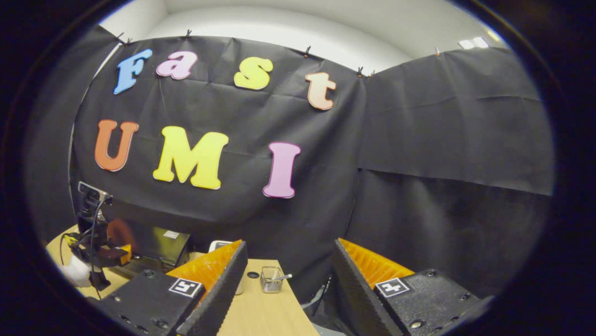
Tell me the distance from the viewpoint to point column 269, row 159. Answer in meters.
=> Approximately 0.89 meters
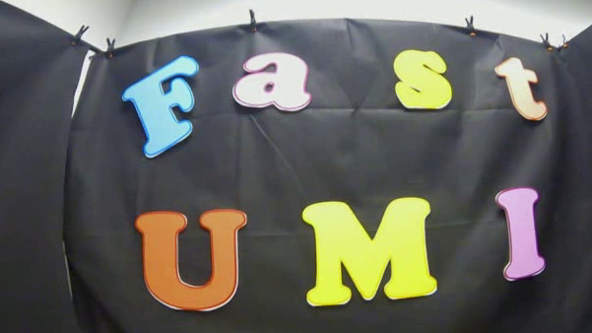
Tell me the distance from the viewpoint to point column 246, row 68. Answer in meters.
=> Approximately 0.89 meters
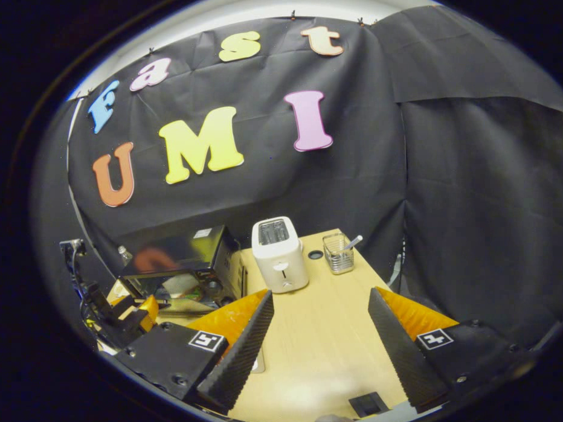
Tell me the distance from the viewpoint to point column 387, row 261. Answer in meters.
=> Approximately 1.01 meters
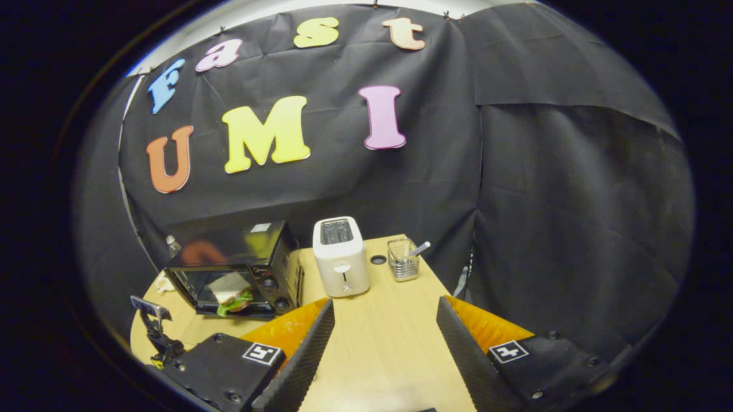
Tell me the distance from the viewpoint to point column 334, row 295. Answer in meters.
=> Approximately 0.50 meters
